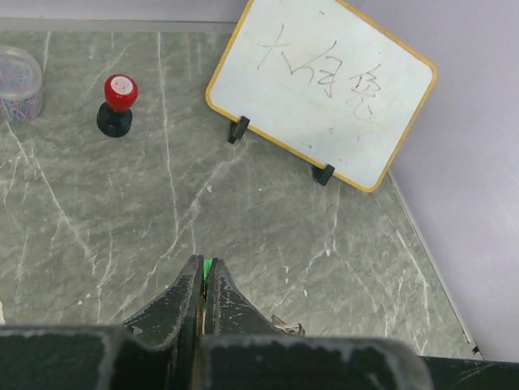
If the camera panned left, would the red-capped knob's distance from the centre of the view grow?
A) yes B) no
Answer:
B
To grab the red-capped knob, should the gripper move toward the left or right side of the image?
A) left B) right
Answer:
A
